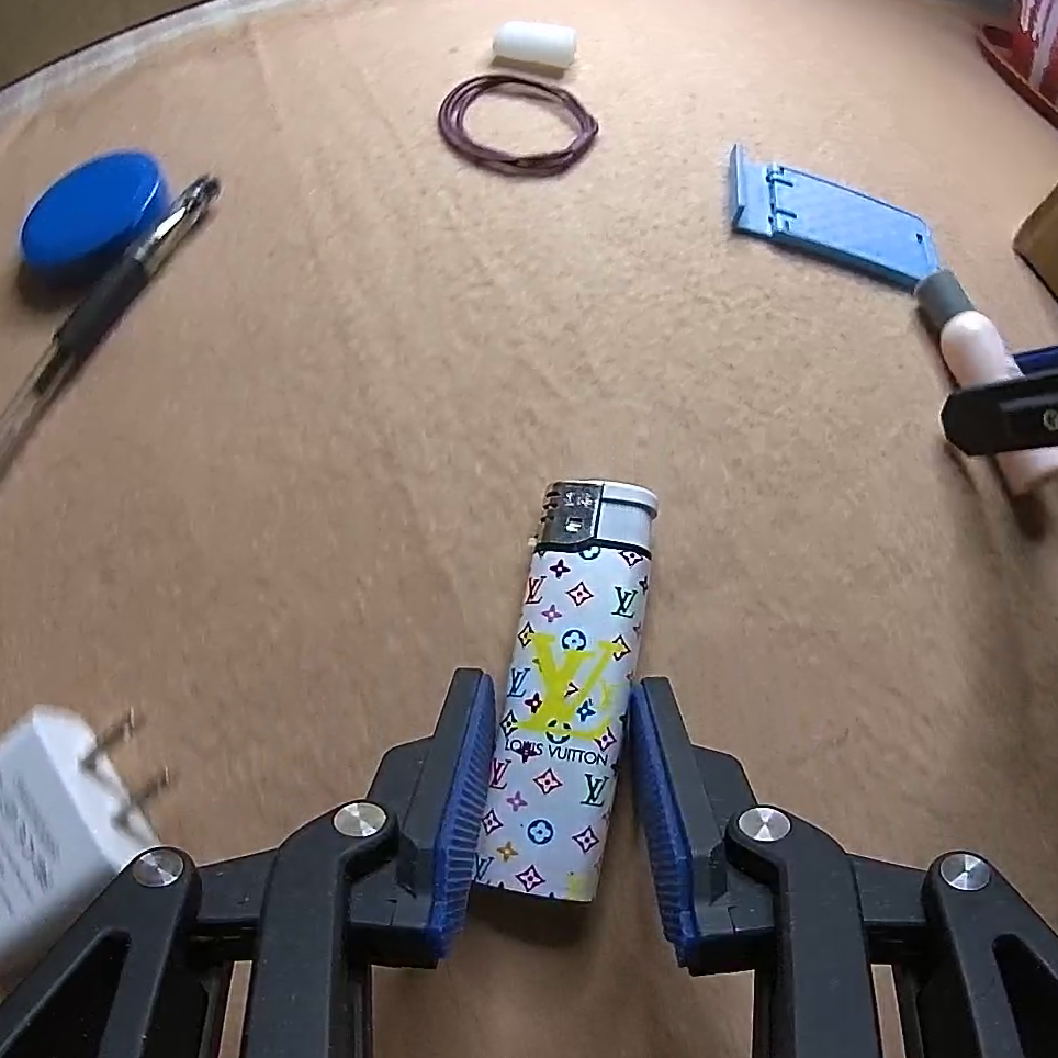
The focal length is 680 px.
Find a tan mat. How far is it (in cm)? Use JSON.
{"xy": [339, 426], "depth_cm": 14.4}
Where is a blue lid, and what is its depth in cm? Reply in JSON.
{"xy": [92, 217], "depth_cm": 14.5}
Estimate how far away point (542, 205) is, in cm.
17.8
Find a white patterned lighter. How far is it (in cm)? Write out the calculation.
Position in the image: (572, 689)
Edge pixels: (509, 678), (629, 699)
Size in the image = sqrt((629 - 509)**2 + (699 - 678)**2) = 122 px
Real size ~ 2.2 cm
Depth = focal length * real size / size in the image = 680 * 2.2 / 122 = 12.3 cm
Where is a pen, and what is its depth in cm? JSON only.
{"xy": [43, 393], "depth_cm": 13.5}
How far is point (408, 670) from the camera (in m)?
0.127
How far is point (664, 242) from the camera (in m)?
0.179
